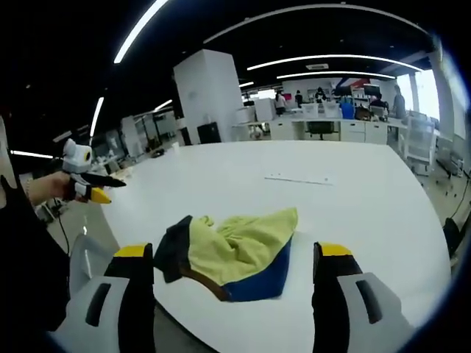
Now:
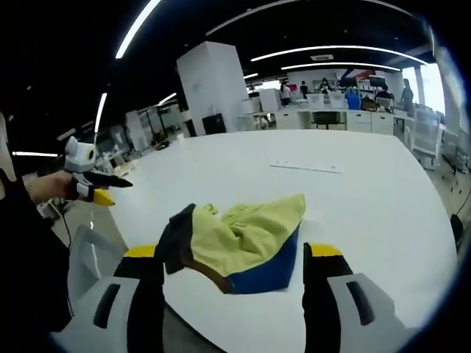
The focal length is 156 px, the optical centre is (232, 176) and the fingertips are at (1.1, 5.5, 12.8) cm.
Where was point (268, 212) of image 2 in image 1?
[262, 225]
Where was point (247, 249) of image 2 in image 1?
[242, 260]
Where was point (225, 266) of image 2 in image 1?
[221, 276]
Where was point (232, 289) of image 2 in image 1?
[228, 297]
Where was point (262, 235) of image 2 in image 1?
[256, 247]
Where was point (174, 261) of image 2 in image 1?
[173, 271]
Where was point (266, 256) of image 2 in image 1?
[260, 266]
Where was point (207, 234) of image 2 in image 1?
[205, 247]
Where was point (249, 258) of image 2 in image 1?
[244, 268]
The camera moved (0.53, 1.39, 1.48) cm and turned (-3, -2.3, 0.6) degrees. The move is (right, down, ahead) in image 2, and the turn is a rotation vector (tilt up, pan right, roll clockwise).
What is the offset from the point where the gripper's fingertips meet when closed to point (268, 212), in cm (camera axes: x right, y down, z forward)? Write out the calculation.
Same point in image 1: (262, 225)
Lens distortion: small
Corrected for the turn = (262, 225) rotated by (3, 2.3, -0.6) degrees = (269, 216)
Shift in y = 216 - 212 = 4 px, too small to triangulate
Depth by eye: about 31.0 cm
Right of the camera: about 7.4 cm
Down from the camera: about 7.5 cm
From the fingertips = (right, down, depth) - fingertips = (7.4, 7.5, 31.0) - (1.1, 5.5, 12.8) = (6.3, 2.0, 18.2) cm
Is that point where the fingertips would close? no
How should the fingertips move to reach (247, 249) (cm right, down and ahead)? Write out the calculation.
Same point in image 1: (242, 260)
Lens distortion: small
Corrected for the turn = (242, 260) rotated by (3, 2.3, -0.6) degrees = (249, 250)
Shift in x = 249 - 247 = 2 px, too small to triangulate
Depth by eye: about 28.6 cm
Right of the camera: about 3.0 cm
Down from the camera: about 14.5 cm
From the fingertips = (right, down, depth) - fingertips = (3.0, 14.5, 28.6) - (1.1, 5.5, 12.8) = (1.9, 9.0, 15.8) cm
Is that point where the fingertips would close? no
